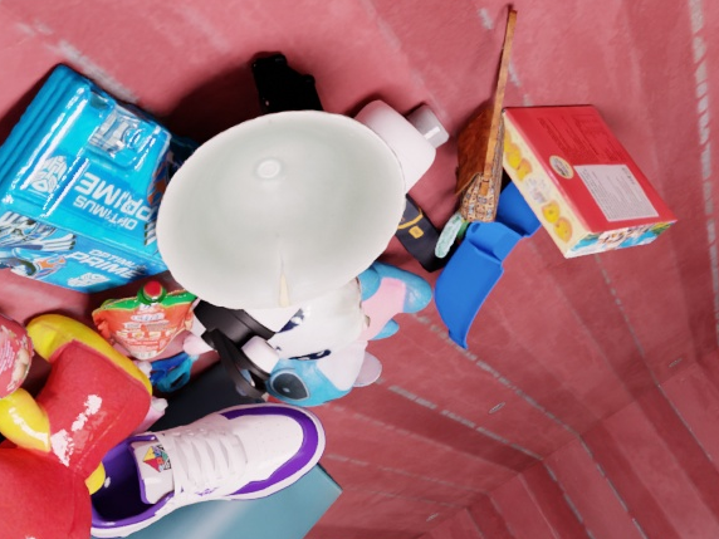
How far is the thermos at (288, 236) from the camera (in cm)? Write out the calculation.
Opposite edges: (305, 110), (305, 407)
True size parallel to the image plane: about 22.7 cm
Size in the image = 407 - 110 = 297 px
Focal length: about 1150 px
Distance from the camera = focal length * true size / size in the image = 1150 * 22.7 / 297 = 87.9 cm
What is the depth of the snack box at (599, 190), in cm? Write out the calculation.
Opposite edges: (520, 106), (624, 248)
True size parallel to the image plane: about 16.0 cm
Size in the image = sqrt((624 - 520)^2 + (248 - 106)^2) = 176 px
Distance from the camera = focal length * true size / size in the image = 1150 * 16.0 / 176 = 104.5 cm
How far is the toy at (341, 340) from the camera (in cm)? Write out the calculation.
Opposite edges: (264, 387), (430, 289)
True size parallel to the image plane: about 19.1 cm
Size in the image = sqrt((430 - 264)^2 + (387 - 289)^2) = 193 px
Distance from the camera = focal length * true size / size in the image = 1150 * 19.1 / 193 = 113.8 cm
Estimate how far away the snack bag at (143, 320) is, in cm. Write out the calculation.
Opposite edges: (91, 315), (192, 315)
True size parallel to the image plane: about 8.0 cm
Size in the image = 192 - 91 = 101 px
Distance from the camera = focal length * true size / size in the image = 1150 * 8.0 / 101 = 91.1 cm
